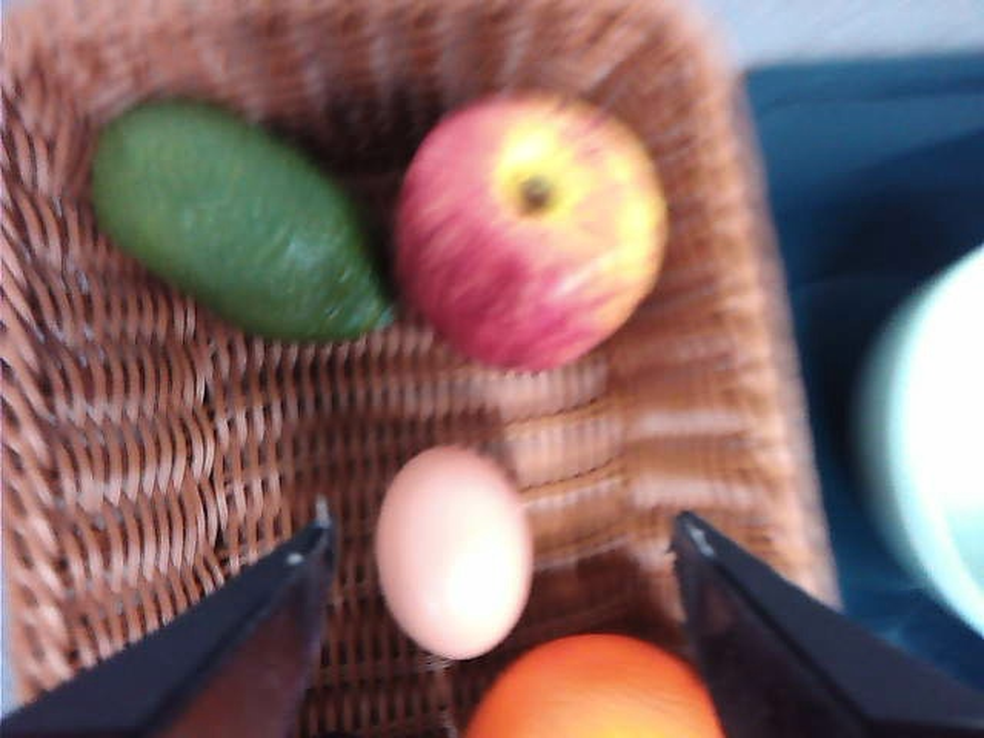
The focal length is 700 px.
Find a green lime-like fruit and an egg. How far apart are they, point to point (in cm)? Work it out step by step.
Green lime-like fruit: at (220, 208), depth ≈ 17.2 cm
Egg: at (452, 531), depth ≈ 19.0 cm
Gap in the image plane ≈ 10.0 cm
Depth gap = 19.0 - 17.2 = 1.8 cm
Straight-line distance = sqrt(gap in the image plane^2 + depth gap^2) = sqrt(10.0^2 + 1.8^2) = 10.2 cm
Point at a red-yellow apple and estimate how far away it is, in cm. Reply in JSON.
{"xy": [531, 219], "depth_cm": 16.7}
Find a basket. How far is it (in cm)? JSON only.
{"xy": [172, 442], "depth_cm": 20.5}
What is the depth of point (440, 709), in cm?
22.3
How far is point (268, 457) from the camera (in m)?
0.221
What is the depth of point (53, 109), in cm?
17.8
